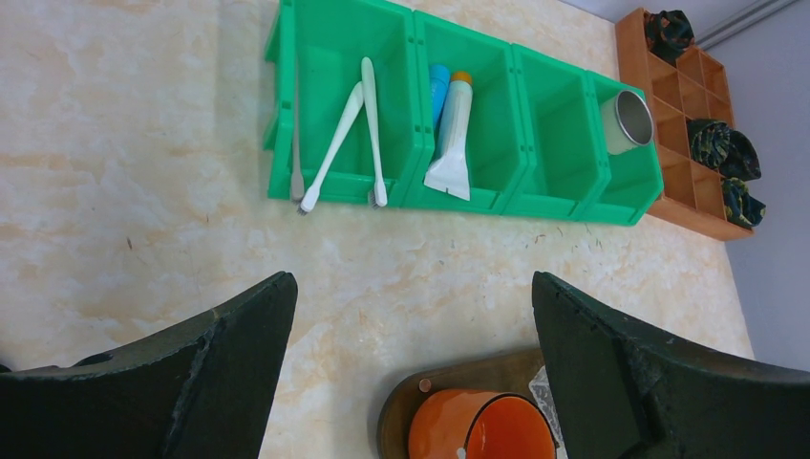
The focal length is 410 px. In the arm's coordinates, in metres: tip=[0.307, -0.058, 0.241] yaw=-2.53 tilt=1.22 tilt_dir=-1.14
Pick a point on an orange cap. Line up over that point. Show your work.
Orange cap: at (459, 76)
Spot straight below the gripper: (287, 327)
Gap right in the image ≈ 0.156 m
Gap up in the image ≈ 0.277 m
Image right, in the arm's axes = (cos(yaw), sin(yaw)) = (cos(-2.53), sin(-2.53)) = (-0.819, -0.574)
Image up, in the arm's axes = (-sin(yaw), cos(yaw)) = (0.574, -0.819)
Move = gap right × image right + gap up × image up = 0.156 × (-0.819, -0.574) + 0.277 × (0.574, -0.819) = (0.031, -0.316) m
New position = tip + move = (0.307, -0.058) + (0.031, -0.316) = (0.338, -0.374) m
Length of the move = √(0.031² + (-0.316)²) = 0.318 m
Already lined up (within 0.02 m)? 0.318 ≥ 0.02, so no
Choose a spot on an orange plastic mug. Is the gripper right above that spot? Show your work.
Orange plastic mug: at (471, 425)
Spot straight below the gripper: (287, 327)
Gap right in the image ≈ 0.107 m
Gap up in the image ≈ -0.068 m
Image right, in the arm's axes = (cos(yaw), sin(yaw)) = (cos(-2.53), sin(-2.53)) = (-0.819, -0.574)
Image up, in the arm's axes = (-sin(yaw), cos(yaw)) = (0.574, -0.819)
Move = gap right × image right + gap up × image up = 0.107 × (-0.819, -0.574) + (-0.068) × (0.574, -0.819) = (-0.127, -0.006) m
New position = tip + move = (0.307, -0.058) + (-0.127, -0.006) = (0.180, -0.064) m
Length of the move = √((-0.127)² + (-0.006)²) = 0.127 m
Lined up (within 0.02 m)? 0.127 ≥ 0.02, so no
